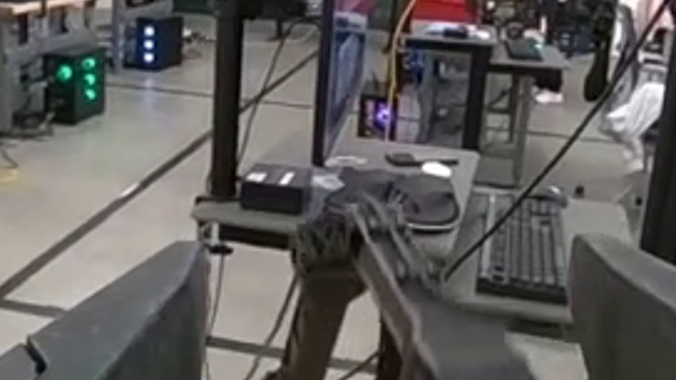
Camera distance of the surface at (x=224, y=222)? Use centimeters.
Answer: 138.3 cm
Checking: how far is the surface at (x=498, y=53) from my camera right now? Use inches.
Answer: 143.3 in
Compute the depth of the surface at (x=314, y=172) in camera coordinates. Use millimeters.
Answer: 1464 mm
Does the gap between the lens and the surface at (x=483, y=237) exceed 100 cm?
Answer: yes
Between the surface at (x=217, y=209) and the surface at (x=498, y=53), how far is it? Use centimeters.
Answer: 250.4 cm
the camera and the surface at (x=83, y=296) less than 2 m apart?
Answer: no
